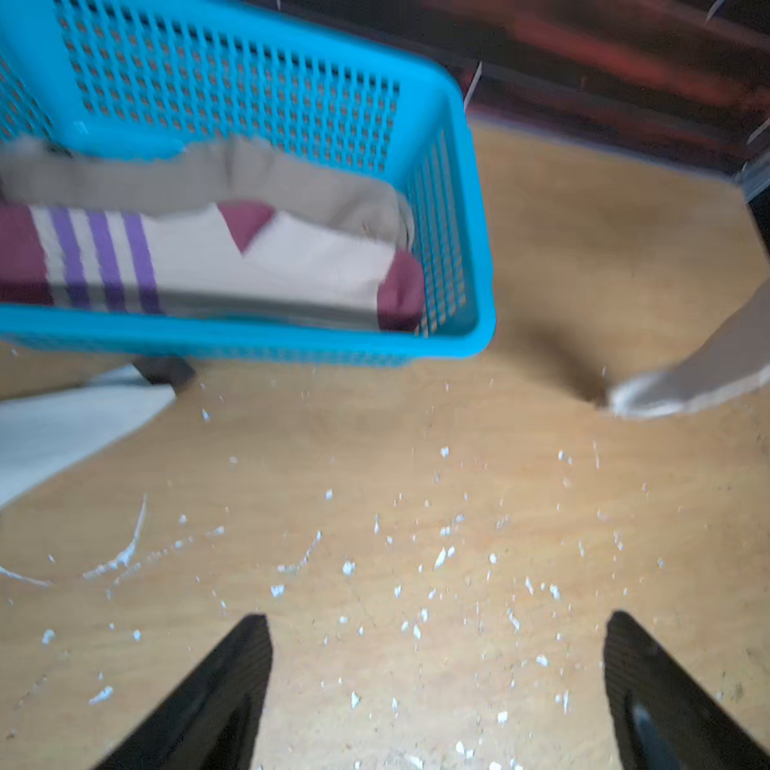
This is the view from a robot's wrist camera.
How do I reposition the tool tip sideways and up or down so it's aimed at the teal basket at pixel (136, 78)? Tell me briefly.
Roughly 22.6cm to the left and 13.8cm up.
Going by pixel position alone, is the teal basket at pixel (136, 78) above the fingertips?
Yes.
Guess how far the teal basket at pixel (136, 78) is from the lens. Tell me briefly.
That's 34.2cm.
